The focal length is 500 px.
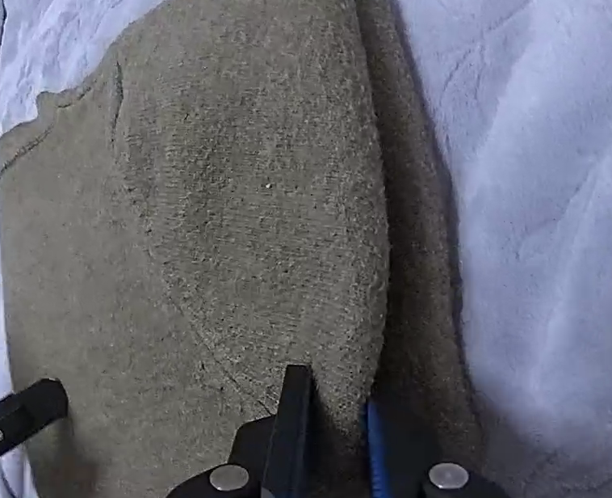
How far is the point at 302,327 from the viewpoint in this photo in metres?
0.126

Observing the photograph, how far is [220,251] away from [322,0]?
0.080 metres

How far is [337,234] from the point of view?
0.124 metres

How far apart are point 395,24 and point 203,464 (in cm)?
15.4

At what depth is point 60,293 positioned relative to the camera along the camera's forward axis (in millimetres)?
201

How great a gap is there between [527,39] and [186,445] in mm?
163

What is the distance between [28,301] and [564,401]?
23.3 cm

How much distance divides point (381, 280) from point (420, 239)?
0.071ft

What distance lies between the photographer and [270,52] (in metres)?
0.138

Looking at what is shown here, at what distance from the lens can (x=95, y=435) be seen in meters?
0.177

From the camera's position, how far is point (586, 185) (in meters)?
0.110

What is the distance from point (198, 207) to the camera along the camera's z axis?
0.148 meters

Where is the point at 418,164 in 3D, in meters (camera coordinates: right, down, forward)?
(0.032, -0.024, 0.137)

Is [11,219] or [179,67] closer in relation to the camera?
[179,67]

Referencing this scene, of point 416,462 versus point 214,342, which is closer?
point 416,462

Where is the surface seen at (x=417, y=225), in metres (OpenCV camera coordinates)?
(0.031, -0.007, 0.134)

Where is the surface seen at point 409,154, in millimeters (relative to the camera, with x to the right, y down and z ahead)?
(29, -27, 137)

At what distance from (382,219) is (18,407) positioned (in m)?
0.162

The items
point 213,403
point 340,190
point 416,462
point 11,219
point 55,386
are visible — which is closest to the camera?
point 416,462

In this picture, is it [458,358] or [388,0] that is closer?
[458,358]

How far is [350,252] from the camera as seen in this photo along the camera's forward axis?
12.1 cm

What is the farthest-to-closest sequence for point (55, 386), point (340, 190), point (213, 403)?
point (55, 386), point (213, 403), point (340, 190)

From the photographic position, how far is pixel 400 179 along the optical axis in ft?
0.449
